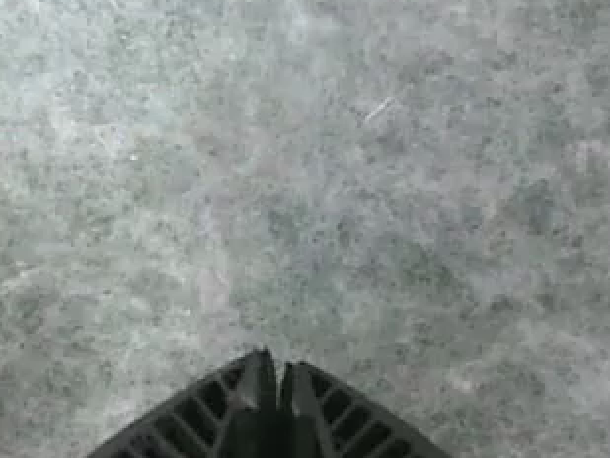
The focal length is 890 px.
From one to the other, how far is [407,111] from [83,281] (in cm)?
5.8

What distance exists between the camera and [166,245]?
141 mm

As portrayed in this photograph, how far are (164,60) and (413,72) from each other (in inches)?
1.58

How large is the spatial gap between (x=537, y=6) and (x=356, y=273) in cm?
5.1

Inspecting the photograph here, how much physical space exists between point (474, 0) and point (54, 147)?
0.233 feet

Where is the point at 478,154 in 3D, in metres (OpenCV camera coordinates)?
(0.027, -0.012, 0.139)

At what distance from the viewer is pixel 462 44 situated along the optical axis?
0.141m

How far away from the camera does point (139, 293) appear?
140mm

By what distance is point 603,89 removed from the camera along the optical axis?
0.456 ft

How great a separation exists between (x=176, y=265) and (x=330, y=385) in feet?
0.111

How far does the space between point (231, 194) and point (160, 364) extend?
0.029 m

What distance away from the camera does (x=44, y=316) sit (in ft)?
0.463

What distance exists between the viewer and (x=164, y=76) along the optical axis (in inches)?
5.69

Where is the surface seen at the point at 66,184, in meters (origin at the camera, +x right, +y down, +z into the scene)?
(-0.038, -0.007, 0.144)

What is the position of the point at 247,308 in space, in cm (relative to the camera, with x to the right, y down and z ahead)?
(-0.9, 1.2, 13.9)

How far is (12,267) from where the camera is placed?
0.142 meters

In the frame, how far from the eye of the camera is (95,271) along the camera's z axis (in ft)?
0.463

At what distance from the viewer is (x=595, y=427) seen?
13.4 centimetres
